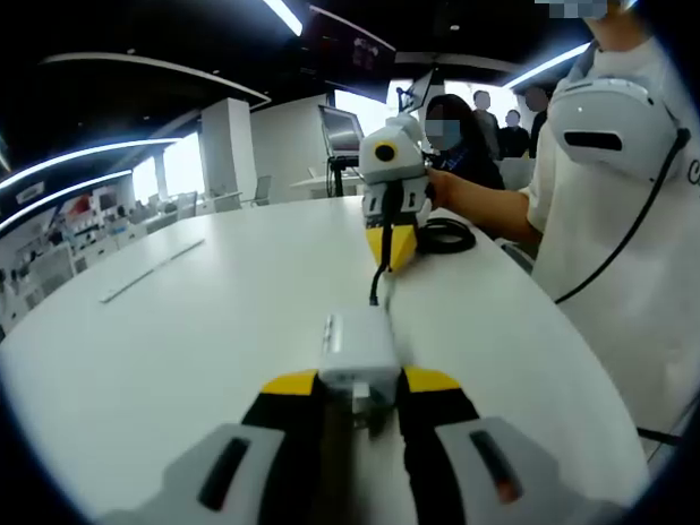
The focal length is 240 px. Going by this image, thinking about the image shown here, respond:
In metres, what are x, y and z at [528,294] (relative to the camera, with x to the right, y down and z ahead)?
(0.161, 0.030, 0.171)

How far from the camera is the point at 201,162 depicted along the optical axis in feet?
13.995

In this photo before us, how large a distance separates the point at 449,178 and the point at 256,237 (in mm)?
371

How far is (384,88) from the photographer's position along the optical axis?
96.5 centimetres

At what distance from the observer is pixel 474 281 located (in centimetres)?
20.8

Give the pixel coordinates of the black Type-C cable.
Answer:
(374, 283)

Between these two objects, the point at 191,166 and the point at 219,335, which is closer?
the point at 219,335

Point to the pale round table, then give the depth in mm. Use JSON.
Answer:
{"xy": [191, 328], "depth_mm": 178}

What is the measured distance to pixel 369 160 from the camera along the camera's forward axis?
10.57 inches

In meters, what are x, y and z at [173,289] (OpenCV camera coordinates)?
(-0.239, 0.037, 0.258)

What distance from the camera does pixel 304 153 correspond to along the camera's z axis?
444.0 centimetres

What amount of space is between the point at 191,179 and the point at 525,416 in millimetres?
6178

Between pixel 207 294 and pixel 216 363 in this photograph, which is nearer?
pixel 216 363

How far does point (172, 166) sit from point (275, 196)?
10.241ft

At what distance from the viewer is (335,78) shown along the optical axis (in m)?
0.765

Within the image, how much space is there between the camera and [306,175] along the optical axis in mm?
4597

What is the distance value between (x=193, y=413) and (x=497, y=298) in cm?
24.2

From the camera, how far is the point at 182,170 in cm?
445.9

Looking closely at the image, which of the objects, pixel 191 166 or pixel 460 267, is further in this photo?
pixel 191 166

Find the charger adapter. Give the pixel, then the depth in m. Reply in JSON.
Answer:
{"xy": [358, 349], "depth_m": 0.102}
